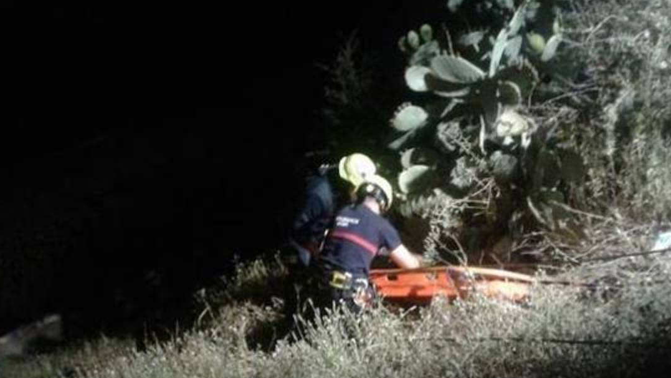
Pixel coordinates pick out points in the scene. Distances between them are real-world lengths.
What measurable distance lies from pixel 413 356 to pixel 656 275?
147 cm

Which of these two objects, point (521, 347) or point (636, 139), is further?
point (636, 139)

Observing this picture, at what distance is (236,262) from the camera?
1001cm

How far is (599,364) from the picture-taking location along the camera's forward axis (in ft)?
18.6

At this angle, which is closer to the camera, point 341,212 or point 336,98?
point 341,212

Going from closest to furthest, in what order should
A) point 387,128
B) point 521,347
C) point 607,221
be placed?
1. point 521,347
2. point 607,221
3. point 387,128

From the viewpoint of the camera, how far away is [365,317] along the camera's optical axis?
7089mm

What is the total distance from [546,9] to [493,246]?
180 cm

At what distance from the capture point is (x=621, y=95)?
25.4 ft

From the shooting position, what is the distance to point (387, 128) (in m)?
9.44

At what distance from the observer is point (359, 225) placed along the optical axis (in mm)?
7857

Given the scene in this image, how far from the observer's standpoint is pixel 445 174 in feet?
28.4

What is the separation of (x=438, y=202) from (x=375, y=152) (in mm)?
1118

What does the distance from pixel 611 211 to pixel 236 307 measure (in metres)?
2.95

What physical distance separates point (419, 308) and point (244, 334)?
138cm

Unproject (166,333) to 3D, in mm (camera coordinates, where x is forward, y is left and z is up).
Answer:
(9349, 1345, -1145)

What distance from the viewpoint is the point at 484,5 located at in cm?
914

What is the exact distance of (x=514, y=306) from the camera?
22.1 feet

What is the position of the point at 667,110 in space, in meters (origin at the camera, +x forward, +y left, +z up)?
(7.64, -2.15, 0.51)

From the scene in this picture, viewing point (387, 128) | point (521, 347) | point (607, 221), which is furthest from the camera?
point (387, 128)

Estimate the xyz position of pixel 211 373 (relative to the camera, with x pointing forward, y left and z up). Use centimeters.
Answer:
(696, 73, -109)

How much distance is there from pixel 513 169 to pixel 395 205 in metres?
1.04
